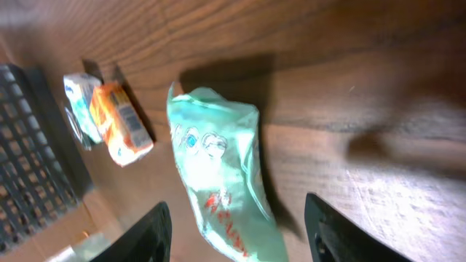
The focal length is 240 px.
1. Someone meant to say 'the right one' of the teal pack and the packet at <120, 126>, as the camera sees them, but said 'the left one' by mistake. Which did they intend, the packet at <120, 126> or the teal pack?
the teal pack
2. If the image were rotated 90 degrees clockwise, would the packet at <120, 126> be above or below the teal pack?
above
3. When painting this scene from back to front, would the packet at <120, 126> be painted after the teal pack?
no
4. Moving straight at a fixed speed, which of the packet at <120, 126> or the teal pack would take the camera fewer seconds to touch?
the teal pack
